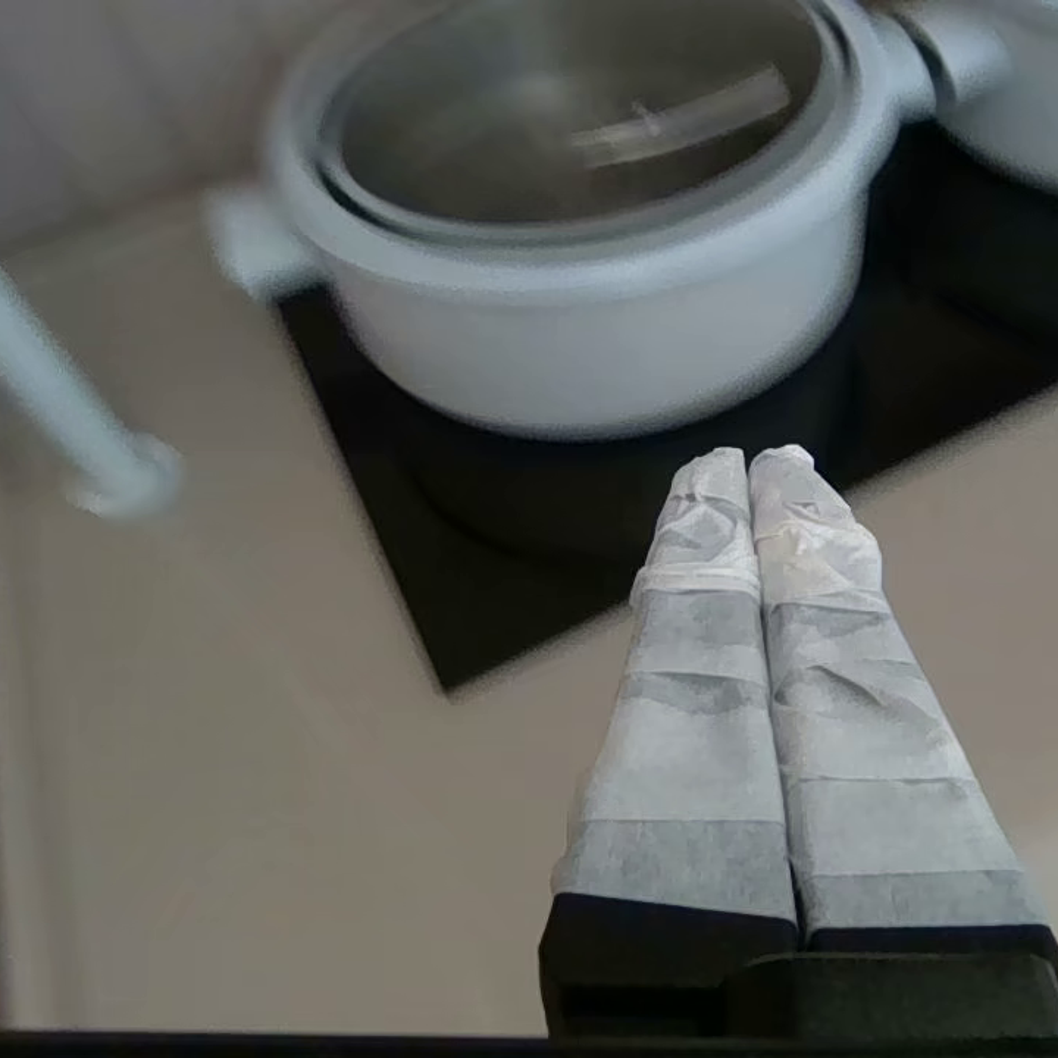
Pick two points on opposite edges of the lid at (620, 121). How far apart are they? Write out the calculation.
Physical span ≈ 27.5 cm
Edges: (325, 121), (825, 121)
Apparent span = 825 − 325 = 500 px
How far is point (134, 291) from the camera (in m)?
0.629
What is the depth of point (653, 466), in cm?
51.8
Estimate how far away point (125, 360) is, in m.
0.594
